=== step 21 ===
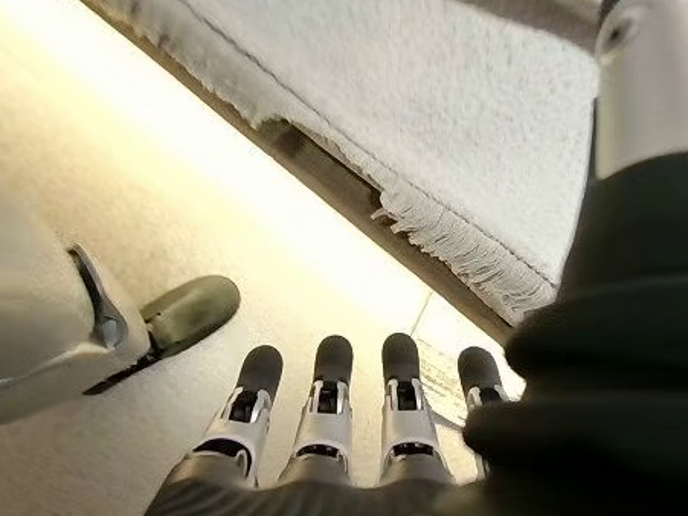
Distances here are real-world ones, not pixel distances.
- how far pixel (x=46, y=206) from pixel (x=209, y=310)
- 20.6 cm
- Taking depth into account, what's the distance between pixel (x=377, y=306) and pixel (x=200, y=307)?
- 21.6 cm
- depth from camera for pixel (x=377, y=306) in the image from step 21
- 61.3 cm
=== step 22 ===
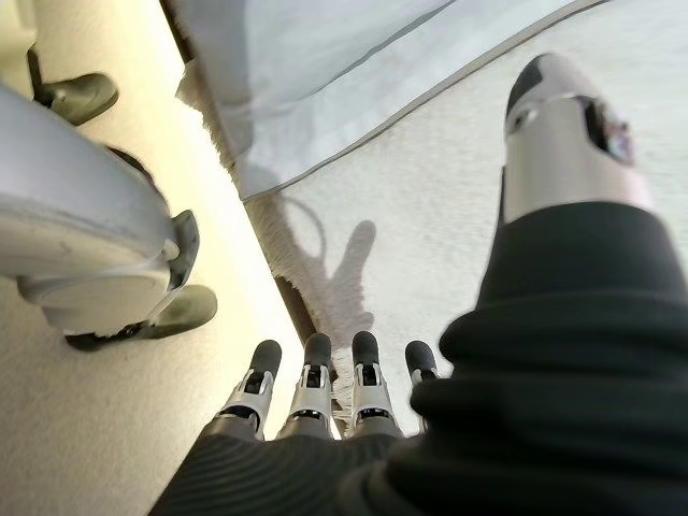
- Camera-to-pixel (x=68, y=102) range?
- 53.2 cm
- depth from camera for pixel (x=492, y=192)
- 24.6 cm
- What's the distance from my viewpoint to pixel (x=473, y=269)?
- 25.3 cm
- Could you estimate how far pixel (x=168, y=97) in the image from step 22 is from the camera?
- 55.5 cm
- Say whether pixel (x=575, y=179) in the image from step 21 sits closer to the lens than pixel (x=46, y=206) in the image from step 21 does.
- yes
